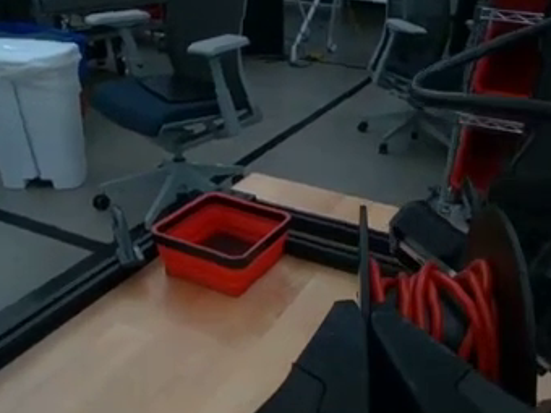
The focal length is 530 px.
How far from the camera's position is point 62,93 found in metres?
2.343

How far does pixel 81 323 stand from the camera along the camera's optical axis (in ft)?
1.623

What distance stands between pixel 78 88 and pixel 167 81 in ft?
1.407

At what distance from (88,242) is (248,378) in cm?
182.9

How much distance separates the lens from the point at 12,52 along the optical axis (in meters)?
2.296

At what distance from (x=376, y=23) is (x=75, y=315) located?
4.899m

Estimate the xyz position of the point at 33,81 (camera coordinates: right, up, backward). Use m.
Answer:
(-0.984, 0.506, -2.268)

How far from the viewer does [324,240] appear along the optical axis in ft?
1.981

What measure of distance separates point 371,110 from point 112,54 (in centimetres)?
186.5

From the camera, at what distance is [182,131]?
2.036 metres

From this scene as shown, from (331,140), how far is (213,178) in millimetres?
989

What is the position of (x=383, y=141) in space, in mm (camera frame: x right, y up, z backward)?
(623, 370, -2999)

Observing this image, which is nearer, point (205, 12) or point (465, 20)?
point (205, 12)

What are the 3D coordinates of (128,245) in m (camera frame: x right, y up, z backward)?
(-0.152, -0.041, -0.562)

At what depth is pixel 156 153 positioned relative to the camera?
9.620 feet

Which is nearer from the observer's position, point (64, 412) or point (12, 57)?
point (64, 412)

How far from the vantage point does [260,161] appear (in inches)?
111.41

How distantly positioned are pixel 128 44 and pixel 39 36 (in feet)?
2.379

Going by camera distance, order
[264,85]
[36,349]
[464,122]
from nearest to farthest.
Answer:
1. [36,349]
2. [464,122]
3. [264,85]

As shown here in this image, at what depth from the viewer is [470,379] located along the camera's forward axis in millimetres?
68

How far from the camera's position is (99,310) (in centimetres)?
51.2

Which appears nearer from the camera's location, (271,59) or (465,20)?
(465,20)

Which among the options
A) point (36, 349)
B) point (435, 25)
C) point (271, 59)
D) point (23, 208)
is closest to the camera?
point (36, 349)
